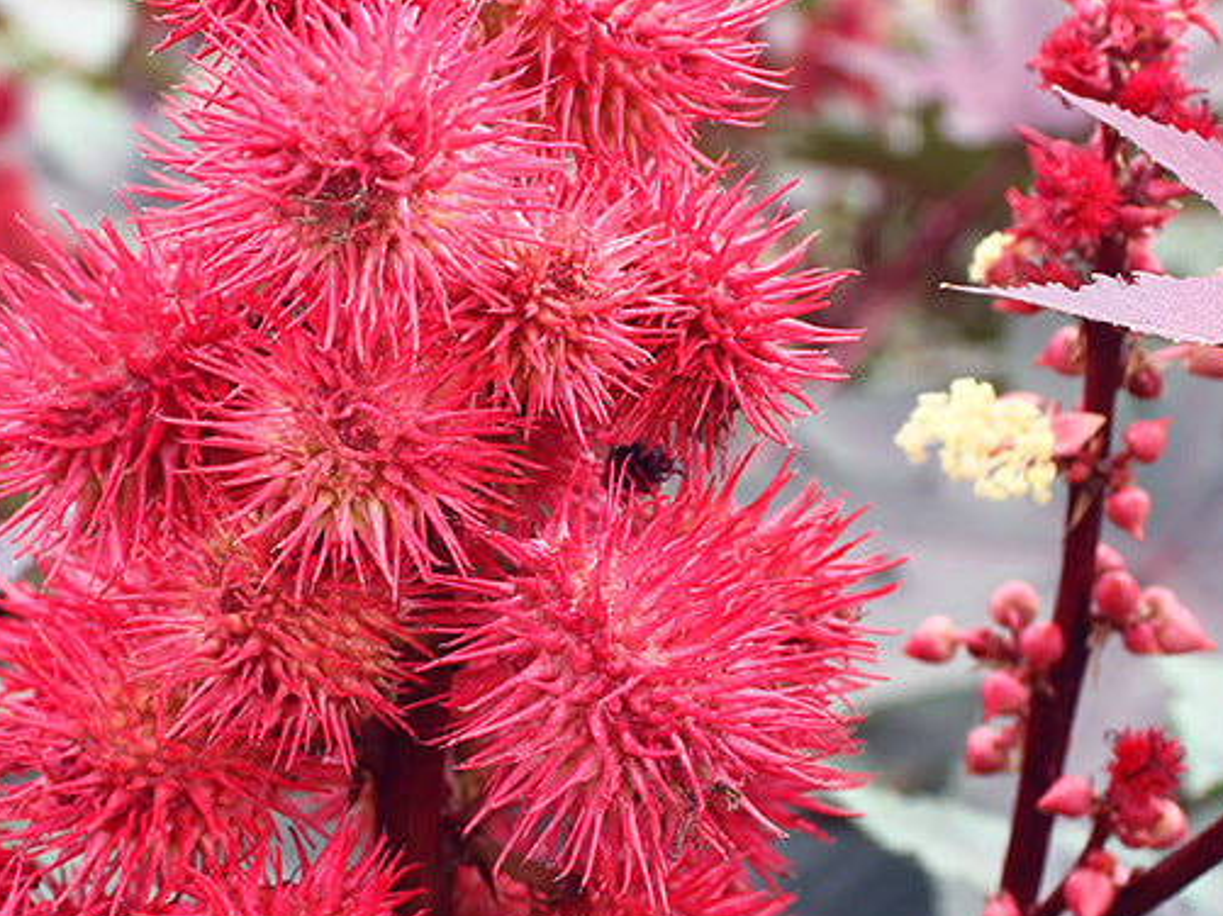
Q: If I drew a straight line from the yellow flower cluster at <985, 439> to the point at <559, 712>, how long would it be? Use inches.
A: It comes to 2.3 in.
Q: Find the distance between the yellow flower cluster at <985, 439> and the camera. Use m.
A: Close to 0.282 m.
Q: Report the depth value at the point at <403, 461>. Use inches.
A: The point at <403, 461> sits about 9.9 in away.
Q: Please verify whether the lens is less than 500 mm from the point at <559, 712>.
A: Yes
